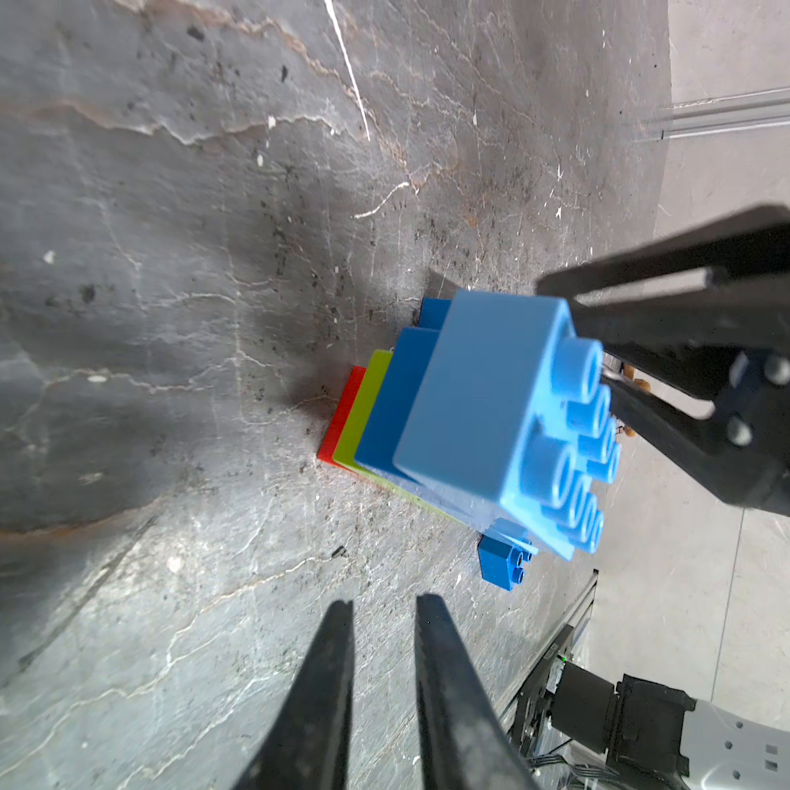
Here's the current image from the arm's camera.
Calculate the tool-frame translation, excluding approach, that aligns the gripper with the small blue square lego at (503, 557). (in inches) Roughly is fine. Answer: It's 3 in right and 5 in down.
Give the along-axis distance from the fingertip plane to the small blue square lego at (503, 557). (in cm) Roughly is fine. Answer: 13 cm in the pointing direction.
